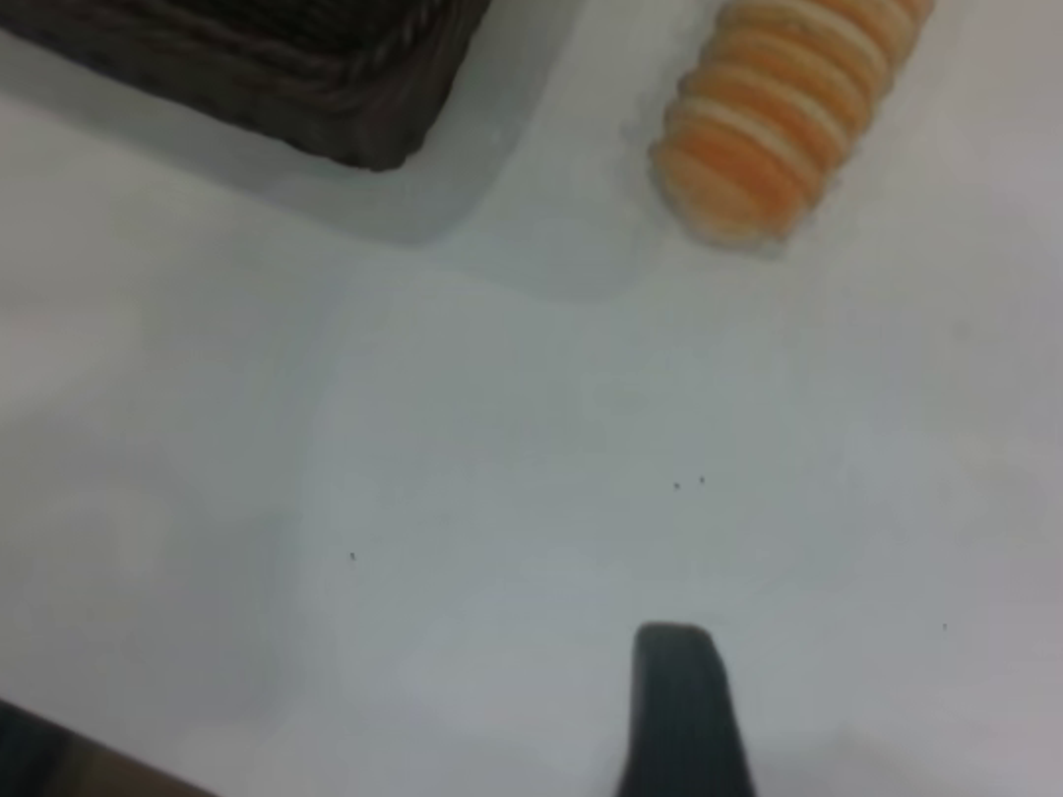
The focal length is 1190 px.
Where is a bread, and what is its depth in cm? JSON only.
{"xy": [798, 79], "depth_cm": 39.4}
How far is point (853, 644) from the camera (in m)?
0.385
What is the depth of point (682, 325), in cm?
41.8
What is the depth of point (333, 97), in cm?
35.5
